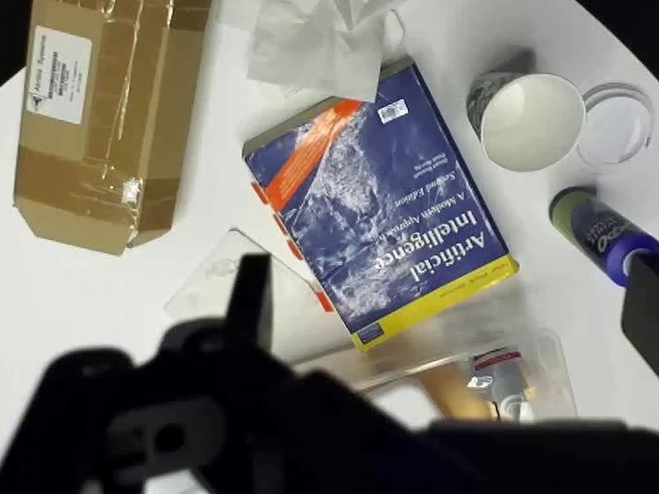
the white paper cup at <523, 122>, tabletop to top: 0.093 m
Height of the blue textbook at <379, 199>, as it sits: 0.048 m
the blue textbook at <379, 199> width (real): 0.185 m
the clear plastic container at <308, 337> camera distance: 0.725 m
